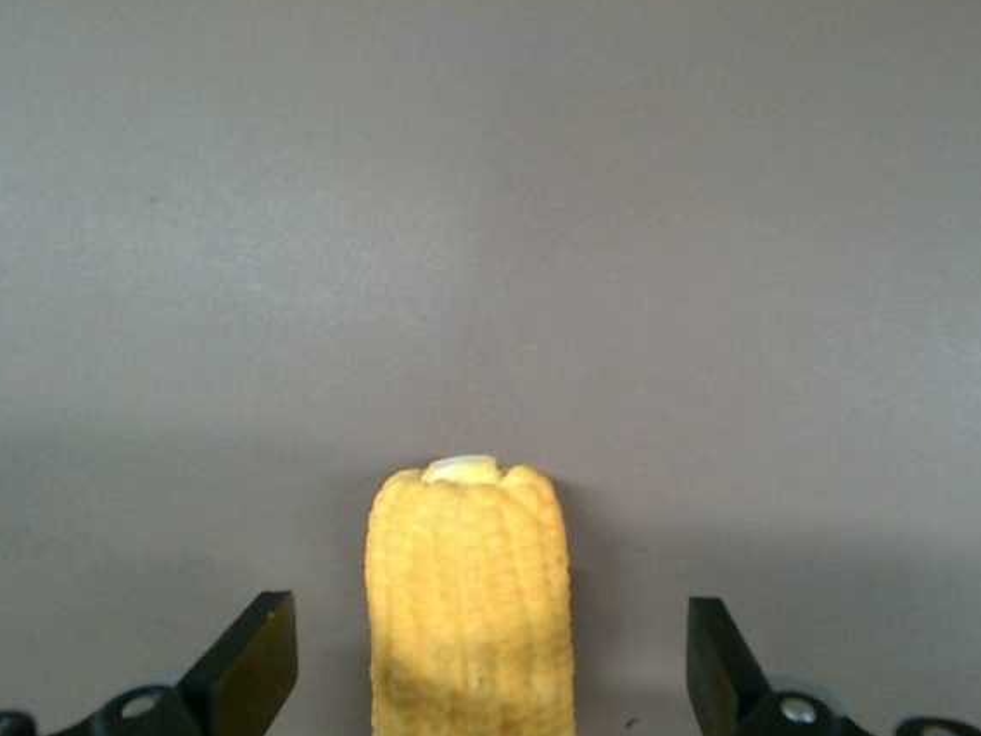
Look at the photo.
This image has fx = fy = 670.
measured fingertip distance to the cob at [468, 617] (millimetres): 15
